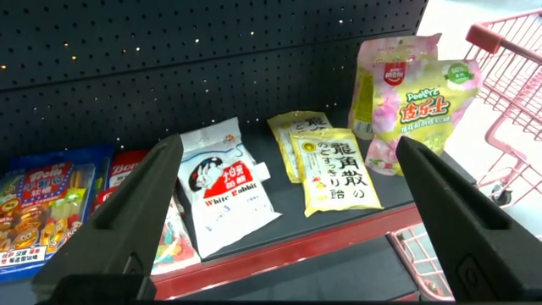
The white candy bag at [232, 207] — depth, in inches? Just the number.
17.7
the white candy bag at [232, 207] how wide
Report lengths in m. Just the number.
0.122
